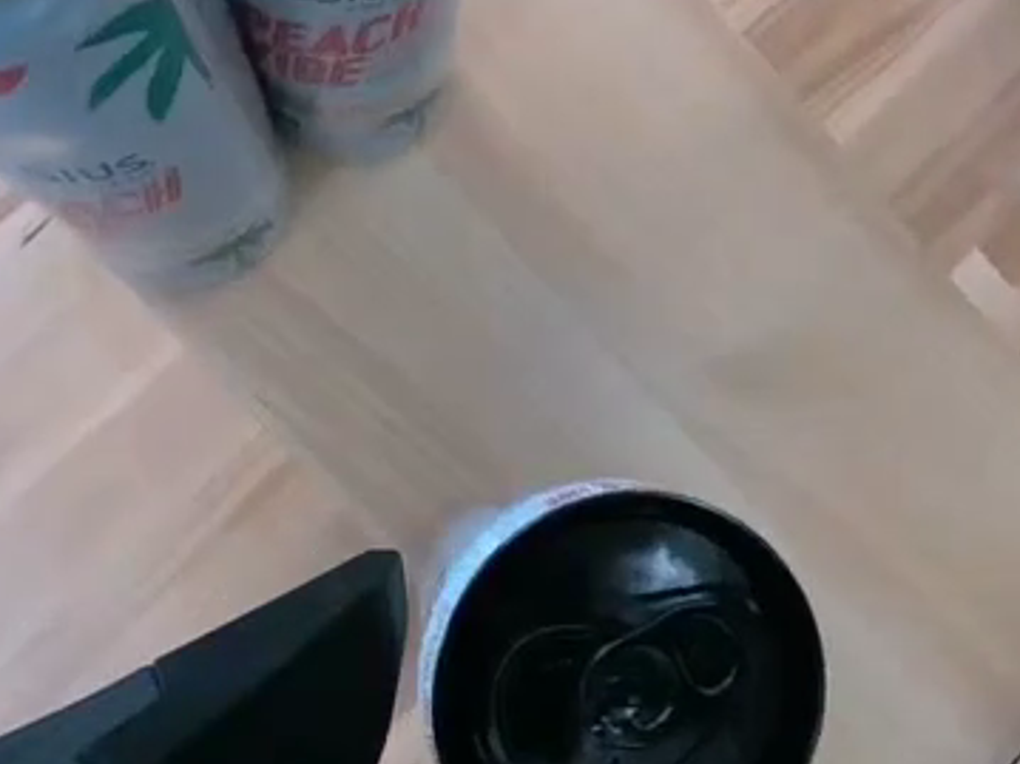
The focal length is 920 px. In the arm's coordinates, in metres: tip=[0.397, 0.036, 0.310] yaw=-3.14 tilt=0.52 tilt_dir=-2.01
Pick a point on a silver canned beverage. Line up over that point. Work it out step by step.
Silver canned beverage: at (623, 691)
Going straight down, the gripper lands at: (684, 590)
Gap right in the picture ≈ -0.009 m
Gap up in the picture ≈ -0.013 m
Picture right, in the arm's axes = (cos(yaw), sin(yaw)) = (cos(-3.14), sin(-3.14)) = (-1.000, -0.002)
Picture up, in the arm's axes = (-sin(yaw), cos(yaw)) = (0.002, -1.000)
Move = gap right · picture right + gap up · picture up = -0.009 · (-1.000, -0.002) + (-0.013) · (0.002, -1.000) = (0.009, 0.013) m
Goal = tip + move = (0.397, 0.036) + (0.009, 0.013) = (0.406, 0.049) m
Distance to move = √(0.009² + 0.013²) = 0.016 m
Lined up before the move (within 0.02 m)? 0.016 < 0.02, so yes
